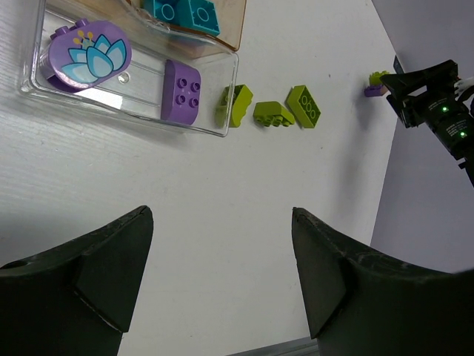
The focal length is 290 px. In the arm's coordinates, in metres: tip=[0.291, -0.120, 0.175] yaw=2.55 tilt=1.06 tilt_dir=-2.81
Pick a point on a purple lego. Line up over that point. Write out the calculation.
Purple lego: at (181, 89)
Where the gripper would land: (95, 185)
Gap right in the image ≈ 0.077 m
Gap up in the image ≈ 0.090 m
Image right, in the arm's axes = (cos(yaw), sin(yaw)) = (cos(2.55), sin(2.55)) = (-0.830, 0.558)
Image up, in the arm's axes = (-sin(yaw), cos(yaw)) = (-0.558, -0.830)
Move = gap right * image right + gap up * image up = 0.077 * (-0.830, 0.558) + 0.090 * (-0.558, -0.830) = (-0.114, -0.032) m
Target = tip + move = (0.291, -0.120) + (-0.114, -0.032) = (0.177, -0.152) m
Length of the move = sqrt((-0.114)^2 + (-0.032)^2) = 0.118 m
Lined up to begin with (within 0.02 m)? 0.118 >= 0.02, so no
